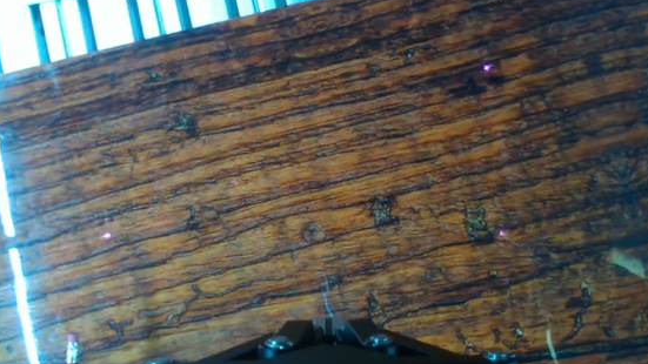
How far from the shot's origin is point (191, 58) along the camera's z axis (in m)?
0.441

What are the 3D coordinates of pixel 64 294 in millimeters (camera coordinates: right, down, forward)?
(-209, 90, 436)

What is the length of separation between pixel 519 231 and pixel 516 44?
0.505ft

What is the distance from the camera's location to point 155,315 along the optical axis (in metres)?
0.433

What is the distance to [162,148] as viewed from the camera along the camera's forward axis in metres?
0.438

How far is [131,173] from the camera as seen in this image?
0.438m

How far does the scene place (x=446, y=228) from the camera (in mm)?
428

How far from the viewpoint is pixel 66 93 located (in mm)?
442

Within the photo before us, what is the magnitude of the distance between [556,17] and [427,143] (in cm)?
14.9

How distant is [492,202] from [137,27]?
324 mm

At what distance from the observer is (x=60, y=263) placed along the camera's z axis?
43.7 cm

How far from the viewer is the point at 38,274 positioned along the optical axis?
1.434 feet

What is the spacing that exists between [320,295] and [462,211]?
13.4 centimetres

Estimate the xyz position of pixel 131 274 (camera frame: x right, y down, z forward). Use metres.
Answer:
(-0.155, 0.074, 0.435)

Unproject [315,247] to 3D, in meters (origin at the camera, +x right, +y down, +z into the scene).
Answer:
(-0.007, 0.053, 0.431)

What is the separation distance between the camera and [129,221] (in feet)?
1.433

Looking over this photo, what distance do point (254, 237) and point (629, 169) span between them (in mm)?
309

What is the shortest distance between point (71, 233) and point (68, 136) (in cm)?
7.8
